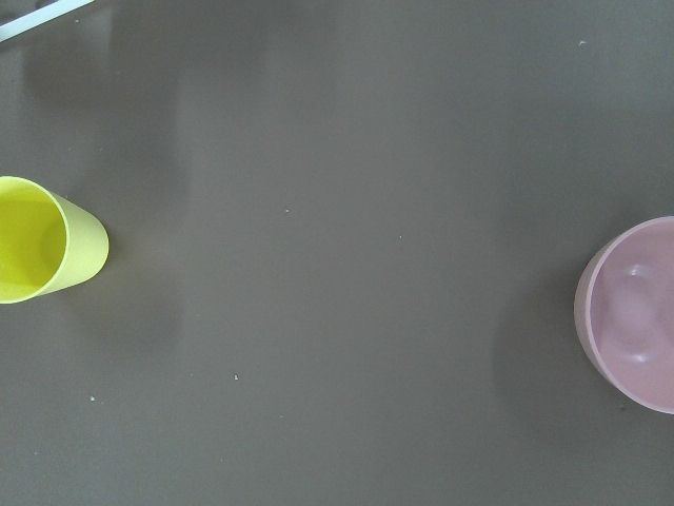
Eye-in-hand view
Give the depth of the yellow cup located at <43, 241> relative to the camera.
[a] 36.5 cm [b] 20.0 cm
a
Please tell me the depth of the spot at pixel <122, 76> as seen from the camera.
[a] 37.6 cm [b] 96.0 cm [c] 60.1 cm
a
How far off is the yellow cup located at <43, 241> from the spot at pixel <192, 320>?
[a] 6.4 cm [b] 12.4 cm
b
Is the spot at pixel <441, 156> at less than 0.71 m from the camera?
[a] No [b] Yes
b
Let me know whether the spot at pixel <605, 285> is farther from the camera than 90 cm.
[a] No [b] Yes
a
